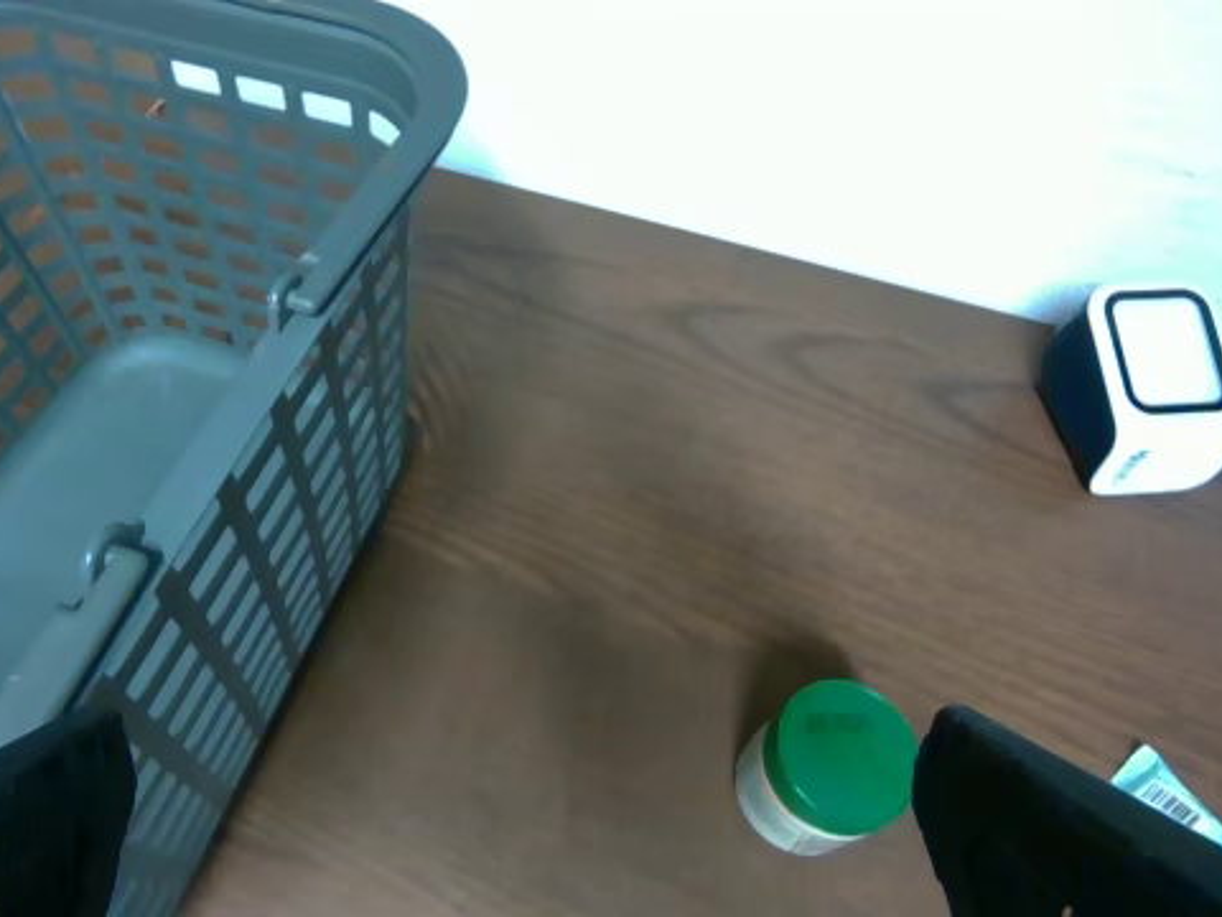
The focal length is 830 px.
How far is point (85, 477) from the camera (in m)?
0.513
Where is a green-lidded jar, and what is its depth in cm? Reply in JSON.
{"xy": [826, 762], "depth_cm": 37.2}
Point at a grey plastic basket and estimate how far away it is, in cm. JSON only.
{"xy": [57, 199], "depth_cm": 46.2}
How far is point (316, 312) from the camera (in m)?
0.258
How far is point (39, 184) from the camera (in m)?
0.451
